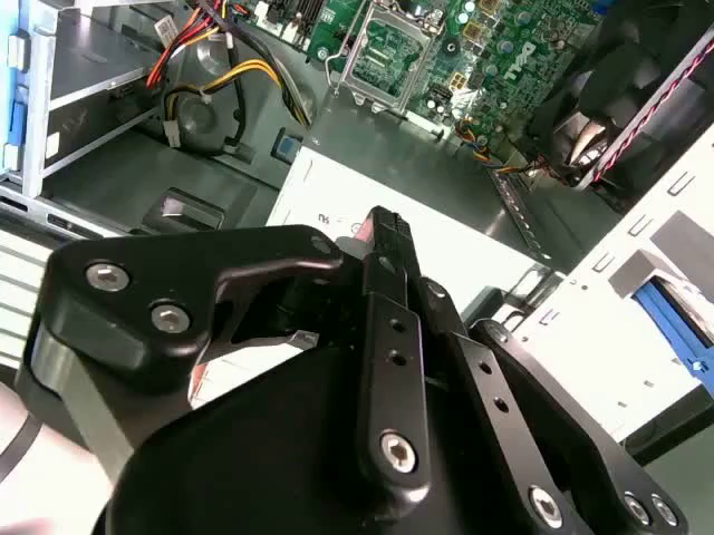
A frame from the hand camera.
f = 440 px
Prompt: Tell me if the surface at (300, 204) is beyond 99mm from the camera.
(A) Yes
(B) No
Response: (A) Yes

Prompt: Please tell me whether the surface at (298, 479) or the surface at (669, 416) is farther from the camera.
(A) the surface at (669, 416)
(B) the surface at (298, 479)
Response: (A) the surface at (669, 416)

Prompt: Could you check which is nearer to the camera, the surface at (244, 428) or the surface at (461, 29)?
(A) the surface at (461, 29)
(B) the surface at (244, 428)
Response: (B) the surface at (244, 428)

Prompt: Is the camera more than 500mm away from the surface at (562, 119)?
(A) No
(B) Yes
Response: (A) No

